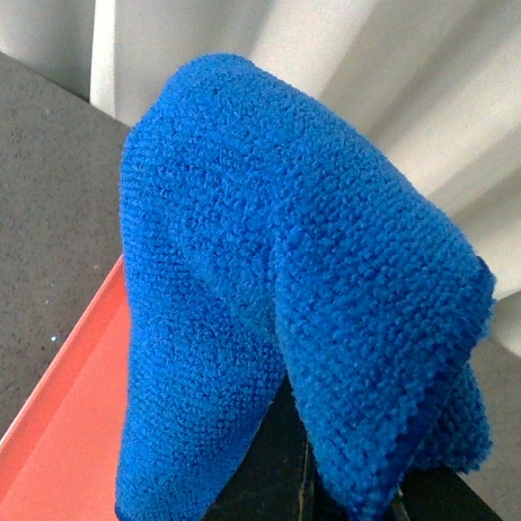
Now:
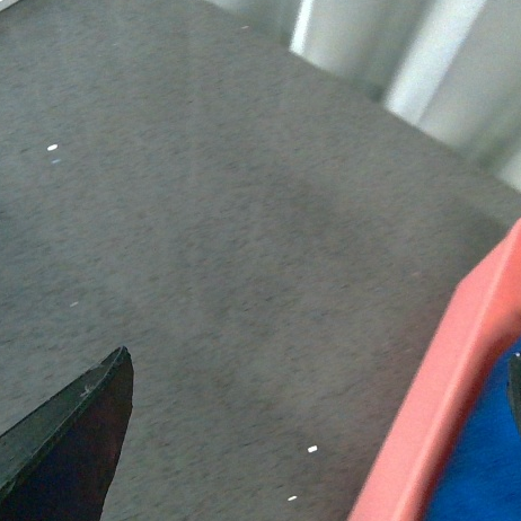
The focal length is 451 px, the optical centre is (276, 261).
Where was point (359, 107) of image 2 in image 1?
[47, 99]
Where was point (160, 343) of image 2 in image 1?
out of view
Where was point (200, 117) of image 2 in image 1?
out of view
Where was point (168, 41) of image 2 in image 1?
out of view
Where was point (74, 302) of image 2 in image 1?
out of view
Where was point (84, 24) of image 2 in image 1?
out of view
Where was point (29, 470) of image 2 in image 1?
on the gripper
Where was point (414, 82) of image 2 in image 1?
[93, 76]
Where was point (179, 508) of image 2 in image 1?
out of view
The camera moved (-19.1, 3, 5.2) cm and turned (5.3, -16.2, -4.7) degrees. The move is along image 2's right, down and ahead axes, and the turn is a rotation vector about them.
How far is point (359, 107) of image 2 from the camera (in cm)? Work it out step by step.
In image 1: (47, 99)
Lens distortion: small
With the camera's turn undone = (47, 99) rotated by (-5.3, 16.2, 4.7) degrees = (205, 146)
Disparity in x = 205 − 359 = -154 px
Pixels from centre = 205 − 276 = -71 px
Depth = (focal length × move right − pixels from centre × move ahead) / disparity = (451 × (-19.1) − (-71) × 5.2) / (-154) = (-8614.1 − (-369.2)) / (-154) = -8244.9 / (-154) = 53.5 cm
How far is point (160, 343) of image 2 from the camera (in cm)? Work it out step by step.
In image 1: out of view, so can't triangulate
Depth ≈ 36.2 cm
